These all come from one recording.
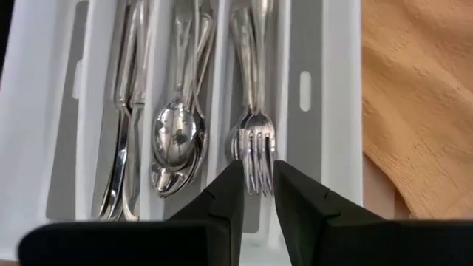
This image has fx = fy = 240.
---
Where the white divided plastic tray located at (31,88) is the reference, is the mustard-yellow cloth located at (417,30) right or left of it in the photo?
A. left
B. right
B
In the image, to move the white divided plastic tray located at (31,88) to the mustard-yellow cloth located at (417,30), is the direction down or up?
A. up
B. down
A
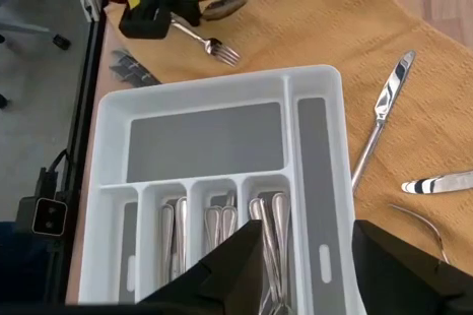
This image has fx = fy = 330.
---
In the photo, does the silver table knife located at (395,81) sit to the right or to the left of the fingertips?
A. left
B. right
B
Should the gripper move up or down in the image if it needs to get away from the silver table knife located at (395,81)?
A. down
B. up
A
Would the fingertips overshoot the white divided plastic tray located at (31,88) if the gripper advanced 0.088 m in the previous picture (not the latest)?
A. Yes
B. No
B
